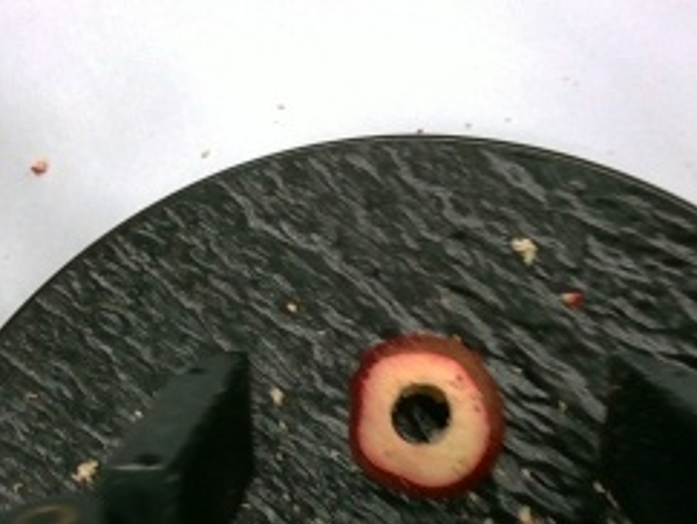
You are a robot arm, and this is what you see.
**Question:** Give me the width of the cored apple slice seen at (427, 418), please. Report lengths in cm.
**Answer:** 2.7 centimetres.

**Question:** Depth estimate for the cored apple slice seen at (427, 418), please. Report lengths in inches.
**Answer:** 4.5 inches.

